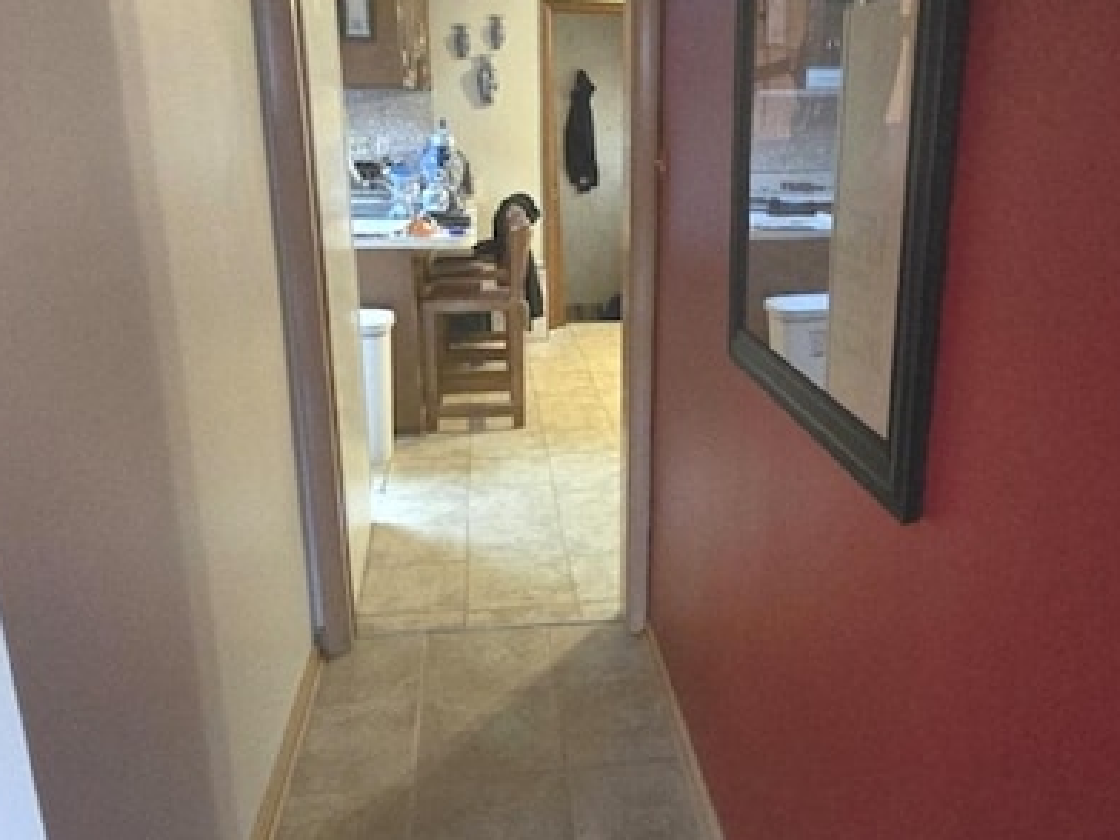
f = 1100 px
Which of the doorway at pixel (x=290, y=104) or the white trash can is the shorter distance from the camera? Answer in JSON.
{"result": "doorway"}
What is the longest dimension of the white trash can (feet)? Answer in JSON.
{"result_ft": 2.0}
